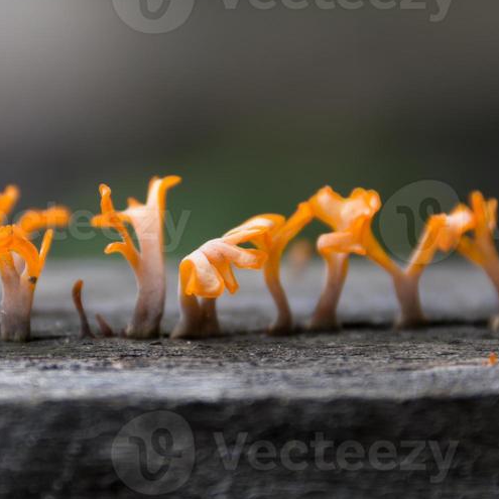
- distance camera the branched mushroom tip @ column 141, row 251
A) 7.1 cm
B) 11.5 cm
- B) 11.5 cm
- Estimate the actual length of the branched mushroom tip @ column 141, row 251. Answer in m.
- 0.014 m.
